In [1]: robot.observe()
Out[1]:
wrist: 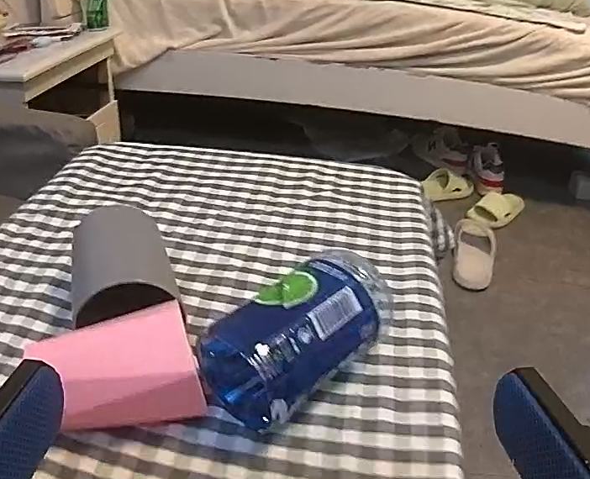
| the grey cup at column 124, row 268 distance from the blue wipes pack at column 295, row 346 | 11.5 cm |
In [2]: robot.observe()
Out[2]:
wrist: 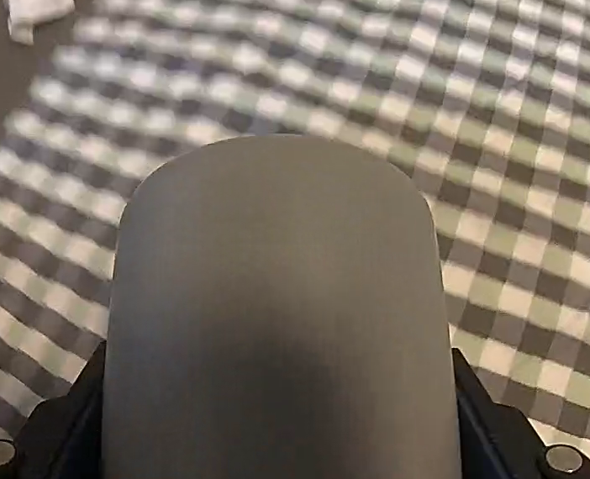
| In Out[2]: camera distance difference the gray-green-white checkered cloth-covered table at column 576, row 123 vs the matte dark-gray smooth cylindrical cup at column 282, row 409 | 9.6 cm |
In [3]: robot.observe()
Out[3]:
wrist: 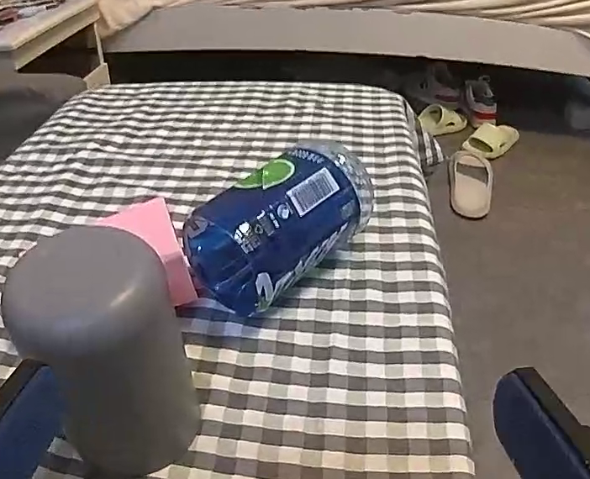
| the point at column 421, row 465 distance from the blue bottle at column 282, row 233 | 14.2 cm |
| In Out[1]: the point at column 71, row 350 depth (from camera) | 25.7 cm |
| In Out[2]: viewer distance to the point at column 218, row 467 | 7.0 cm |
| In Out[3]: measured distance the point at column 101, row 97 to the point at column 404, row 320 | 46.2 cm |
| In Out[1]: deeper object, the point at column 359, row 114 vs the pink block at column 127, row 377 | the point at column 359, row 114 |
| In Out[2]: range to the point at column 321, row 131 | 17.7 cm |
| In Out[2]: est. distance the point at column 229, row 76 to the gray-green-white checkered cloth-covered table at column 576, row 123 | 13.3 cm |
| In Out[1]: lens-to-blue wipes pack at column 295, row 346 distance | 26.8 cm |
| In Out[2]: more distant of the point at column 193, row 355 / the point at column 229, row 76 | the point at column 229, row 76 |
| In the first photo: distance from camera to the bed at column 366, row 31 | 138.6 cm |
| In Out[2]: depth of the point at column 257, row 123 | 18.1 cm |
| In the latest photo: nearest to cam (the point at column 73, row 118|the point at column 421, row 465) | the point at column 421, row 465 |
